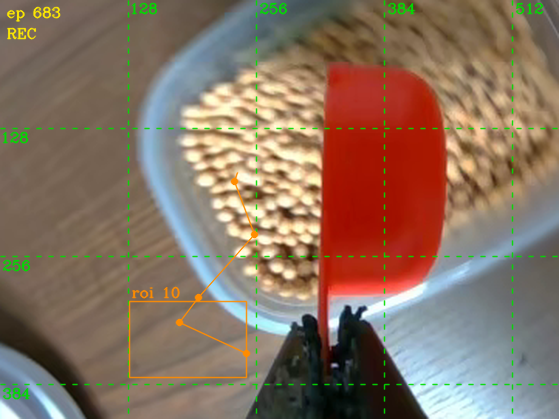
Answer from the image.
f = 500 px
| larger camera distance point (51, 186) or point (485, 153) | point (51, 186) |
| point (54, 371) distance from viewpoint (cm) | 29.9 |
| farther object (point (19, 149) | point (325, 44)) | point (19, 149) |
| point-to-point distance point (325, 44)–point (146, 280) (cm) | 16.1 |
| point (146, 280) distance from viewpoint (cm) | 27.9 |
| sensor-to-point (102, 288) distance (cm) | 28.5 |
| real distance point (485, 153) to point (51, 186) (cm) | 22.7 |
